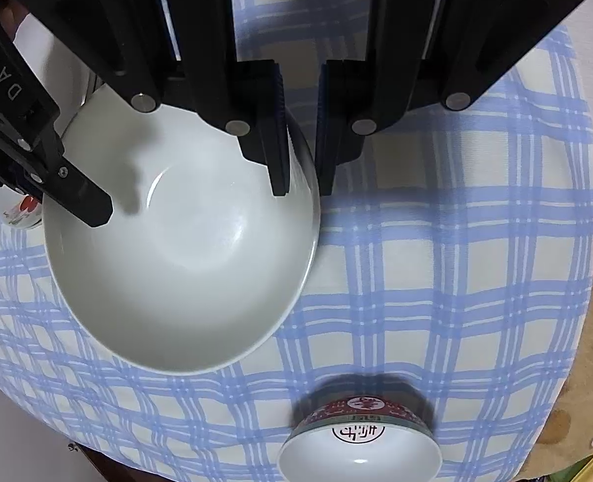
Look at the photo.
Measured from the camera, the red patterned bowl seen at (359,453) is 20.3 centimeters away.
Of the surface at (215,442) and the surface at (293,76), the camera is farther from the surface at (215,442).
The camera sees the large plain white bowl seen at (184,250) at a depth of 15.6 centimeters.
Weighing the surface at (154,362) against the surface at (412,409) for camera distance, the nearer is the surface at (154,362).
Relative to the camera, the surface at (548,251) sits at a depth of 13.5 centimeters.
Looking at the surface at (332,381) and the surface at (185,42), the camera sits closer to the surface at (185,42).
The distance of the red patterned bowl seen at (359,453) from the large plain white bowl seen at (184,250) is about 20.8 centimeters.
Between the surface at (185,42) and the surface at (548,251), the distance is 19.6 centimeters.
